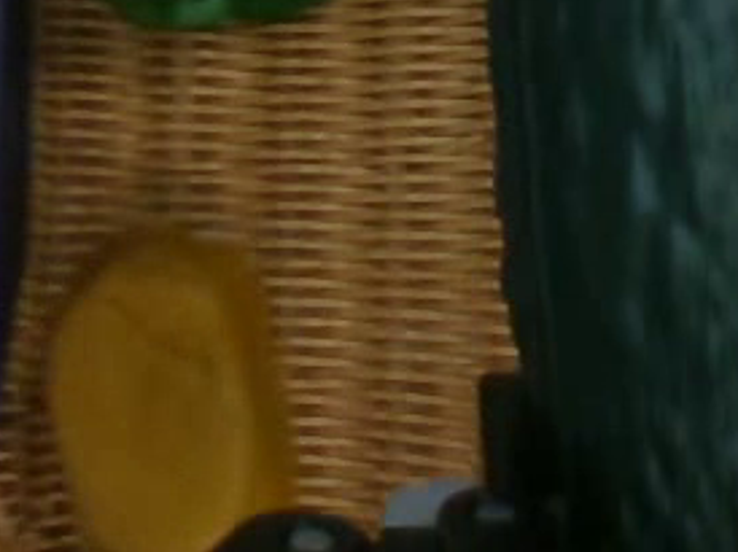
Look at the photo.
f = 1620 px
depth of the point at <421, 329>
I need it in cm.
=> Around 41.6cm
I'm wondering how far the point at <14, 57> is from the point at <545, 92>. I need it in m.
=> Around 0.301m
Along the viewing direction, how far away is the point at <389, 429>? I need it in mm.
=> Around 413mm
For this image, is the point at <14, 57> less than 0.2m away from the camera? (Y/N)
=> N
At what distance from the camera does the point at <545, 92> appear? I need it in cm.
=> Around 14.1cm
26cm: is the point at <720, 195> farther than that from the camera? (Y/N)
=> N
